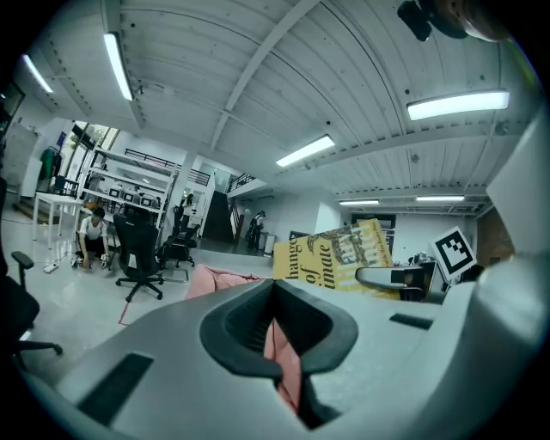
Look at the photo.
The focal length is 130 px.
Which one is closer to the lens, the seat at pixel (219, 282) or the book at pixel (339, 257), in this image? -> the book
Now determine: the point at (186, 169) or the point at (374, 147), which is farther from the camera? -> the point at (186, 169)
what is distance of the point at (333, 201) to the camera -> 4.37 m
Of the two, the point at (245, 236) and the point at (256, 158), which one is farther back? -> the point at (245, 236)
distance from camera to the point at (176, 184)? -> 2.42 m
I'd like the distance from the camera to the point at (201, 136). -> 2.39 m
